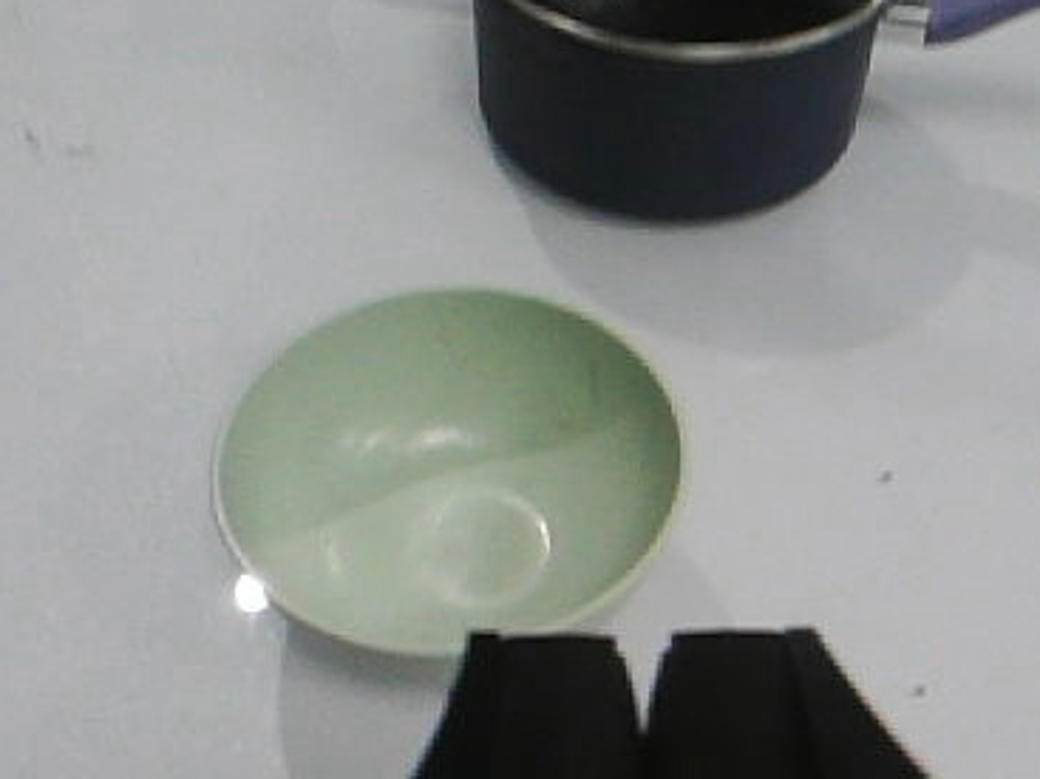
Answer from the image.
Input: Does the green bowl @ <451, 463> have a width larger than 60 mm?
Output: yes
Input: Estimate the distance between the camera and the green bowl @ <451, 463>. Reply in plain English.
Output: Around 471 mm.
